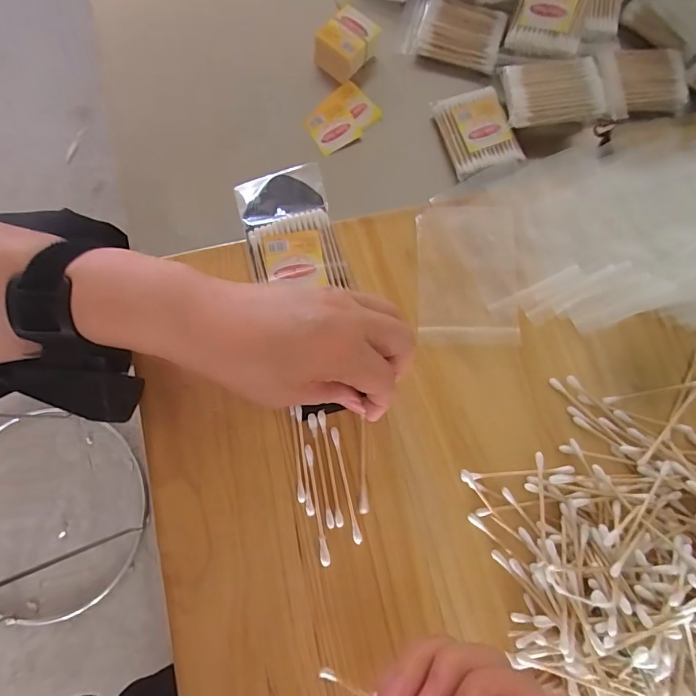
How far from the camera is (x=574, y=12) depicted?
1.191 feet

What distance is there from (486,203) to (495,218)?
14 mm

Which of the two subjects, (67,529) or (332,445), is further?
(67,529)

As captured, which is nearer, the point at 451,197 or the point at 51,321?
the point at 51,321

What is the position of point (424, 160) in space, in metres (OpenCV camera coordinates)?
(0.071, -0.175, 0.411)

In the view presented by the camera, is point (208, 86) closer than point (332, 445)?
No

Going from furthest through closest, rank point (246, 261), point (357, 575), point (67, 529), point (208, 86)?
point (208, 86)
point (67, 529)
point (246, 261)
point (357, 575)

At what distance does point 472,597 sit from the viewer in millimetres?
264

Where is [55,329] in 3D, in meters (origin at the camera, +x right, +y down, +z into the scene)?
(-0.154, -0.010, 0.232)

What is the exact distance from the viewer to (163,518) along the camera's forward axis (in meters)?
0.281

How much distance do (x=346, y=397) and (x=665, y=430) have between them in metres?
0.207

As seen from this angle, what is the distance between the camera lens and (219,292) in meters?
0.239

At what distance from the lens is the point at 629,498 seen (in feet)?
0.874

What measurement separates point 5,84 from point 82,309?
1056mm

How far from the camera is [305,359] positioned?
231mm

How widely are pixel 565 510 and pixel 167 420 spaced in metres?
0.260

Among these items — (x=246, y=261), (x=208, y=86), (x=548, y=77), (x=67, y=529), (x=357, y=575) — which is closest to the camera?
(x=357, y=575)

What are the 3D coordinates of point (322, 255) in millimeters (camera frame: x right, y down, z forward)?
(-18, -65, 310)

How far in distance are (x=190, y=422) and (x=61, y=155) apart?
2.994ft

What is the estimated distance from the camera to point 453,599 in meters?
0.262

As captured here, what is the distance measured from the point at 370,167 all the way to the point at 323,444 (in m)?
0.263

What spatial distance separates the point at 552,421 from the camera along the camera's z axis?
292mm

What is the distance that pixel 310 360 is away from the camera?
0.231 metres
